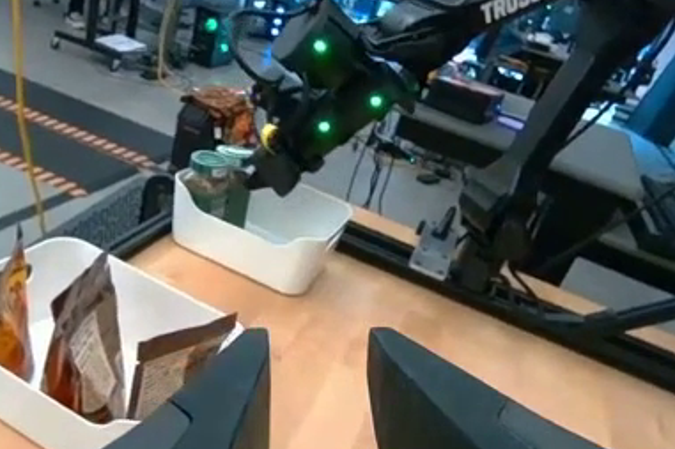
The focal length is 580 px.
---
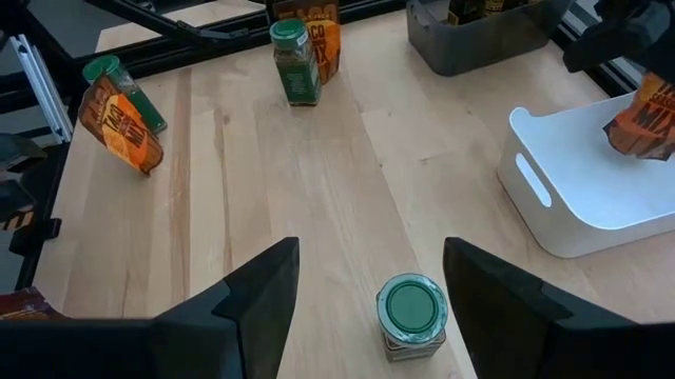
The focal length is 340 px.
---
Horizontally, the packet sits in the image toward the left.
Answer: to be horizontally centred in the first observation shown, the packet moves right.
